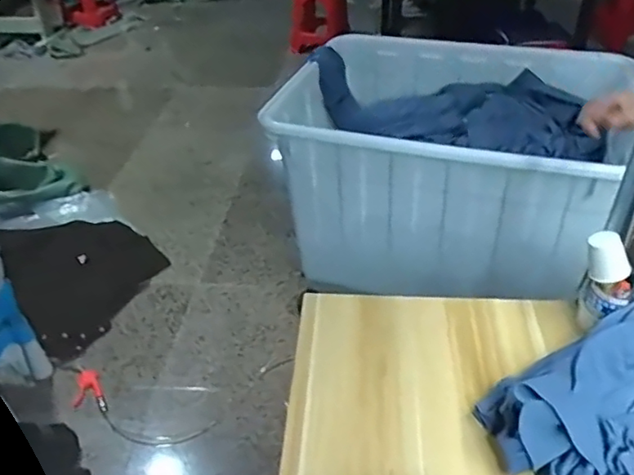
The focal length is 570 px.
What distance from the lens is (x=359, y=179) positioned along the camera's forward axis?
149.9 cm

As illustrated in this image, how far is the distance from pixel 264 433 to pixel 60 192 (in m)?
1.315

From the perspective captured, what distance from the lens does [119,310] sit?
197.1 cm

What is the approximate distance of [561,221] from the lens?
136.5 cm

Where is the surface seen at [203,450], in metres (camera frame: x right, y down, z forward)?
(-0.314, 0.589, 1.579)

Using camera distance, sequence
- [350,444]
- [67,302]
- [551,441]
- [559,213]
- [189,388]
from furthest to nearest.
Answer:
[67,302] > [189,388] > [559,213] > [350,444] > [551,441]

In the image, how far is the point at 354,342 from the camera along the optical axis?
3.119 ft

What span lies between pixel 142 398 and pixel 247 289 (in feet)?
1.738

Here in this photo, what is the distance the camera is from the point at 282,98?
1.652m

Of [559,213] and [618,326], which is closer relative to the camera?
[618,326]

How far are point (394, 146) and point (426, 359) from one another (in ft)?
1.987

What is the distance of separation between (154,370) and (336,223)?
2.406 ft

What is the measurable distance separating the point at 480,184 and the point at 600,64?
25.81 inches

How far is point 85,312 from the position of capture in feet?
6.429

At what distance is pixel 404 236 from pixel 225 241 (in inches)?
32.25

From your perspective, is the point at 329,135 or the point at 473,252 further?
the point at 473,252

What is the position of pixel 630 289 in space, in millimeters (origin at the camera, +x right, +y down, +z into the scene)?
(483, 80, 883)

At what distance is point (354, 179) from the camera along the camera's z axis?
1.501m

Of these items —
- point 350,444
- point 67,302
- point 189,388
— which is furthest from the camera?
point 67,302

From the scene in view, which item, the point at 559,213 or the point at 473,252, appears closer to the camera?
the point at 559,213

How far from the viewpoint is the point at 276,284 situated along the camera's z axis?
202.8cm

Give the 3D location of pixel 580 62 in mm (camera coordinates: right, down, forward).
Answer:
(791, -526, 1720)

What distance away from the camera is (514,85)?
1825 mm
